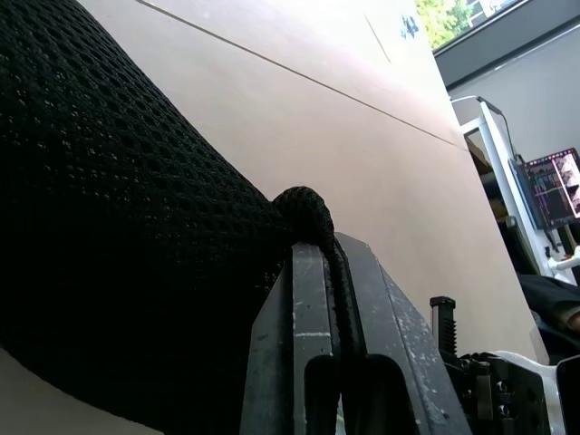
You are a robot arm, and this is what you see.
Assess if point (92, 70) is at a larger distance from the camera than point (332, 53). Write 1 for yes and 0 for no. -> 0
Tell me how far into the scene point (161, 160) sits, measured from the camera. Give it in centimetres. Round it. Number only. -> 8
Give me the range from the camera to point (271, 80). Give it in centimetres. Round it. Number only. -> 25
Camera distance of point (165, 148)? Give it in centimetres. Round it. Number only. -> 8
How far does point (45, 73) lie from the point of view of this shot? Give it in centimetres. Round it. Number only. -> 8
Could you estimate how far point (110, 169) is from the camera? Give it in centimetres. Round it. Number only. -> 8
